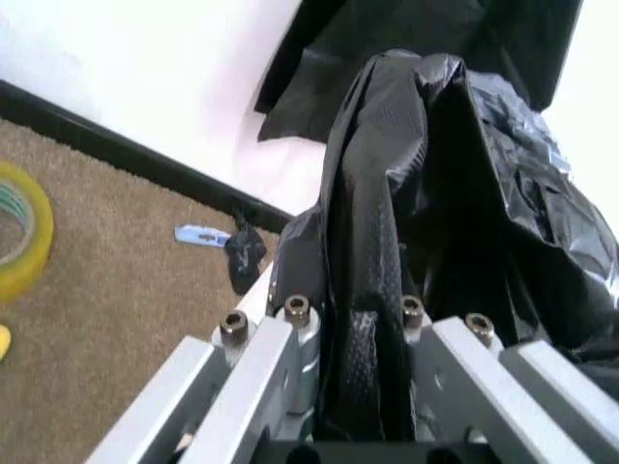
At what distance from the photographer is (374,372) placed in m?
0.09

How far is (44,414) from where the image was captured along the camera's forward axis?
0.35 m

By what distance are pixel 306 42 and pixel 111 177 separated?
346mm

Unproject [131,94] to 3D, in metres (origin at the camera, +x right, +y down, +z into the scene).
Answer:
(-0.231, -0.137, 0.409)

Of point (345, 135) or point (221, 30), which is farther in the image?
point (221, 30)

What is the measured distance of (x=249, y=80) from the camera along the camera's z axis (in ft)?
1.34

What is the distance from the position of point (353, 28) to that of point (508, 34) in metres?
0.19

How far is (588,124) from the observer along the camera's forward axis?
1.655 ft

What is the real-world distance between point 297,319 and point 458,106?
0.355 ft

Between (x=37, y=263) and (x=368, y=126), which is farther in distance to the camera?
(x=37, y=263)

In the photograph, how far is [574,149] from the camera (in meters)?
0.55

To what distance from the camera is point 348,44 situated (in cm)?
34.4

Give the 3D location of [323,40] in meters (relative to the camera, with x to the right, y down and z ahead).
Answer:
(0.017, -0.150, 0.324)

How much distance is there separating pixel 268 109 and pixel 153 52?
0.14 metres

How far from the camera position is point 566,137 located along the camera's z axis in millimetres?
523

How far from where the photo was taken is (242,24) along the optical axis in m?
0.36

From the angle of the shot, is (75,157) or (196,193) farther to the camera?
(196,193)

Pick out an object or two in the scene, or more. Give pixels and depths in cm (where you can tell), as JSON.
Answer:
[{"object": "garbage bag", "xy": [372, 241]}, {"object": "yellow tape roll", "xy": [19, 237], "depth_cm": 37.6}]
